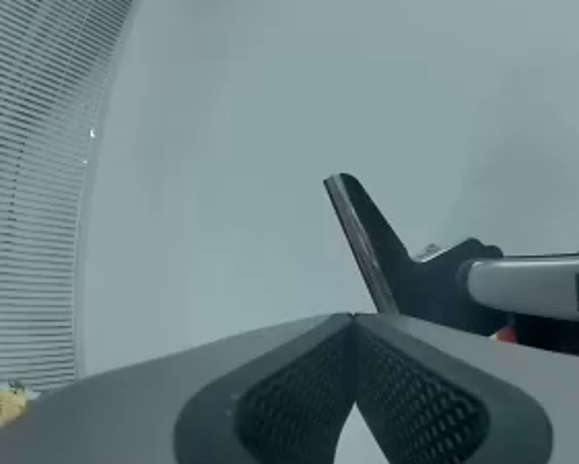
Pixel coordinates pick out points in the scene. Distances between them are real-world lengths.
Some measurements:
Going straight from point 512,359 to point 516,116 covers 24.8 in.
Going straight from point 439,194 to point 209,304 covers 31.2 in.
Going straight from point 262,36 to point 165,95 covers 20.0 in.
